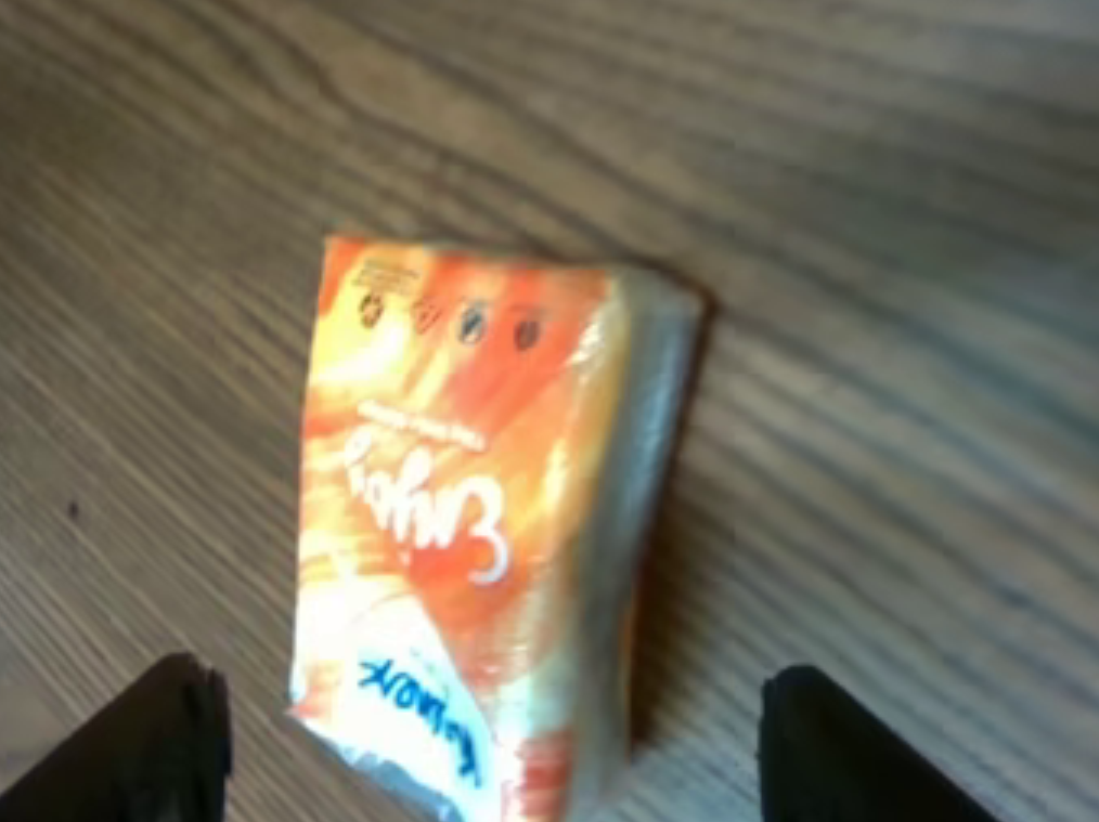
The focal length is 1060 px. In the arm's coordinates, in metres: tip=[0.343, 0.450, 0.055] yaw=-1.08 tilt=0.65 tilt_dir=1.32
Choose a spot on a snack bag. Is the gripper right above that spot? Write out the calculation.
Snack bag: at (495, 365)
Spot straight below the gripper: (732, 577)
Error right in the image ≈ -0.021 m
Error up in the image ≈ 0.031 m
Image right, in the arm's axes = (cos(yaw), sin(yaw)) = (cos(-1.08), sin(-1.08)) = (0.471, -0.882)
Image up, in the arm's axes = (-sin(yaw), cos(yaw)) = (0.882, 0.471)
Move = error right × image right + error up × image up = -0.021 × (0.471, -0.882) + 0.031 × (0.882, 0.471) = (0.017, 0.033) m
Goal = tip + move = (0.343, 0.450) + (0.017, 0.033) = (0.360, 0.483) m
Distance to move = √(0.017² + 0.033²) = 0.037 m
Lined up (within 0.02 m)? 0.037 ≥ 0.02, so no
